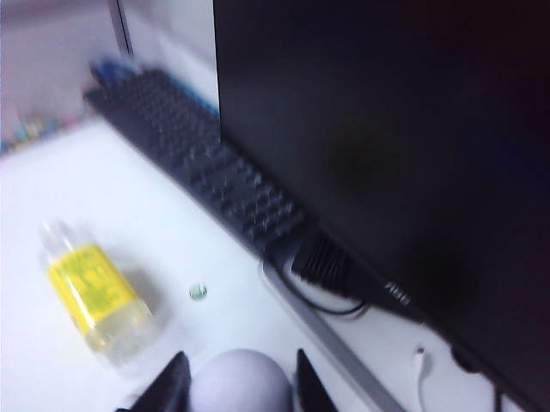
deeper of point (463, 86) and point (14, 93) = point (14, 93)
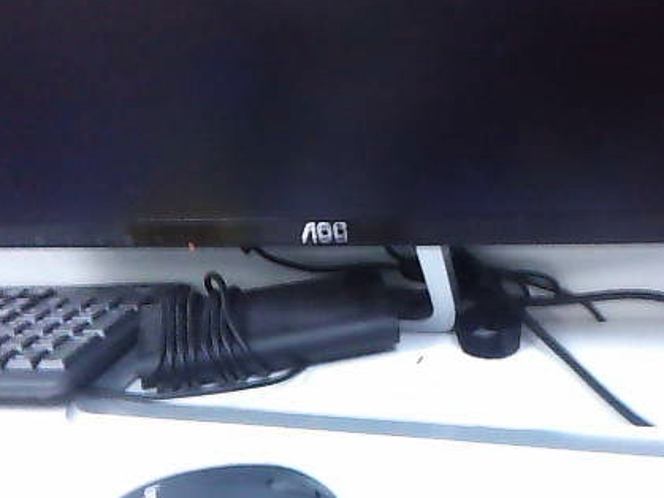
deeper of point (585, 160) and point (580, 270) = point (580, 270)
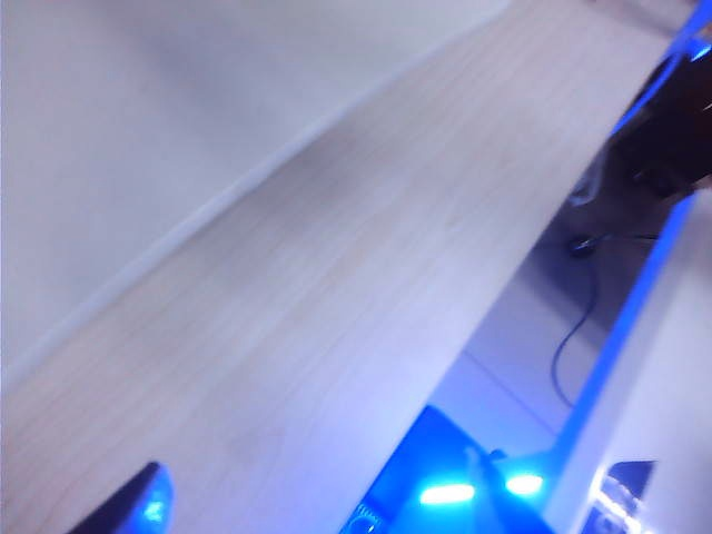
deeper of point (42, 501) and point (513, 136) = point (513, 136)
